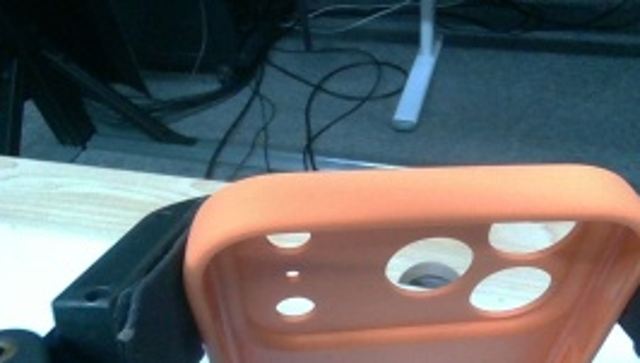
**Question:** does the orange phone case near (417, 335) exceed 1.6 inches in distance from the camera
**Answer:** Yes.

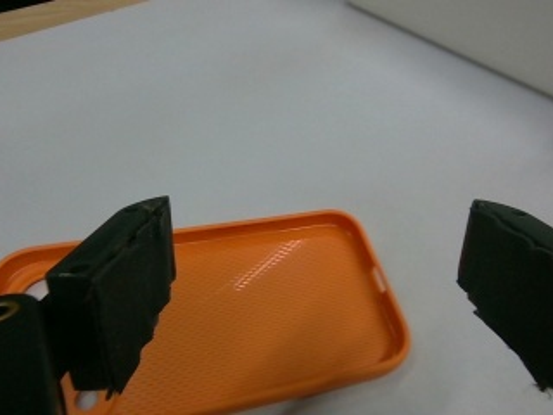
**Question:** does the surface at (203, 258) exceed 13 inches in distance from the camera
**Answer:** No.

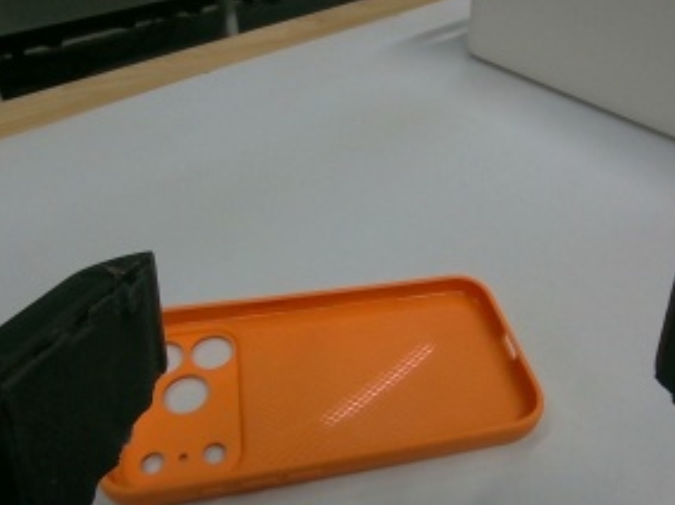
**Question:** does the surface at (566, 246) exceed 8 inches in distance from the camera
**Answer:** Yes.

